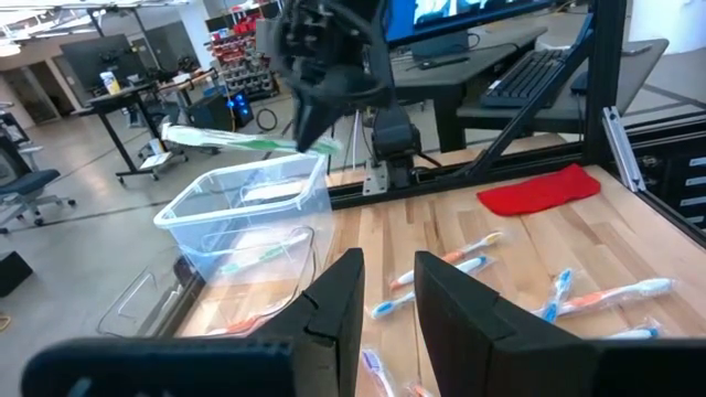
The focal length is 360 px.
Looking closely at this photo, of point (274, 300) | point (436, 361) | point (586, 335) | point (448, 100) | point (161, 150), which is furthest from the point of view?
point (161, 150)

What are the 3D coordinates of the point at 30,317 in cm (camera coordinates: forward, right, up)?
(225.3, -207.4, -73.4)

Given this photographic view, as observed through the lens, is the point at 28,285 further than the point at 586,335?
Yes

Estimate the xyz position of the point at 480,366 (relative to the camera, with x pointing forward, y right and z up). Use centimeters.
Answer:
(6.2, 2.2, -2.9)

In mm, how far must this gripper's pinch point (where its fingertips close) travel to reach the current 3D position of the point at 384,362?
341

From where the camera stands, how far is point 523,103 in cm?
79.4

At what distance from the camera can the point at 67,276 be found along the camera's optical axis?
259.3 cm

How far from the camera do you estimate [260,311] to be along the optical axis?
0.529m

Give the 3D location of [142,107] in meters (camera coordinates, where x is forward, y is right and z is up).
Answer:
(3.767, -2.266, 1.003)

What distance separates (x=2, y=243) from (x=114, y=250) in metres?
1.644

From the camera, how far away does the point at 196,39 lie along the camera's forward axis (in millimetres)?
4967

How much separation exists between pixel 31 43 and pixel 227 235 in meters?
5.951

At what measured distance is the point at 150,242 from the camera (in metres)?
2.743

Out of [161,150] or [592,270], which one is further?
[161,150]

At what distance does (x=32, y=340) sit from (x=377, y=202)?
2.445 m

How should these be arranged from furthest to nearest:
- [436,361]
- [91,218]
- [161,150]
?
[161,150], [91,218], [436,361]

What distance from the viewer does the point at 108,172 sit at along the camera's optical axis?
4.500m

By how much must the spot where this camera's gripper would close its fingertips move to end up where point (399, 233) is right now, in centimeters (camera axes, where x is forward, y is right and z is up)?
(50.7, 6.5, -3.5)

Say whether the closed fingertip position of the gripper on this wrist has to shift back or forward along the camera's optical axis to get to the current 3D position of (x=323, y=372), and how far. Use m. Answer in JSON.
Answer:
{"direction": "back", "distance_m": 0.060}

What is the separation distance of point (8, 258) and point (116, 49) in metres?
2.248

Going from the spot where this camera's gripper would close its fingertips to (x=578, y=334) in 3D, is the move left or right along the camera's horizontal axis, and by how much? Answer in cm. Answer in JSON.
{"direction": "right", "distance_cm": 22.6}

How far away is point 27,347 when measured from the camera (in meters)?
1.997

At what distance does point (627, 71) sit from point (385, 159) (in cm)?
66.0

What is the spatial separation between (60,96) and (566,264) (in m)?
6.306

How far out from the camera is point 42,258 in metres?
2.938

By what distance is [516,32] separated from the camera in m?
1.206

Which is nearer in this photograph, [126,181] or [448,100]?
[448,100]
